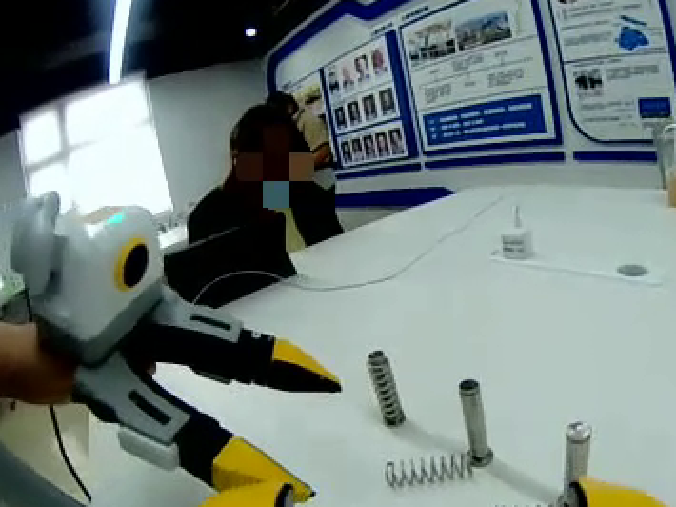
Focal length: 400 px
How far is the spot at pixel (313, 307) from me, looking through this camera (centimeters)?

55.1 cm or so.

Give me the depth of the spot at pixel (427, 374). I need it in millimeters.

Depth: 318 mm.

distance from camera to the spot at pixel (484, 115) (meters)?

The camera is 2.432 m from the spot at pixel (484, 115).

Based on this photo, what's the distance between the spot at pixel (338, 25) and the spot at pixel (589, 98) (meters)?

About 2.458 m, straight-line.

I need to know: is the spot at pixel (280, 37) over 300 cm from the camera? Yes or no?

yes

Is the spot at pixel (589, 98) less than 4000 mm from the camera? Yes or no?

yes

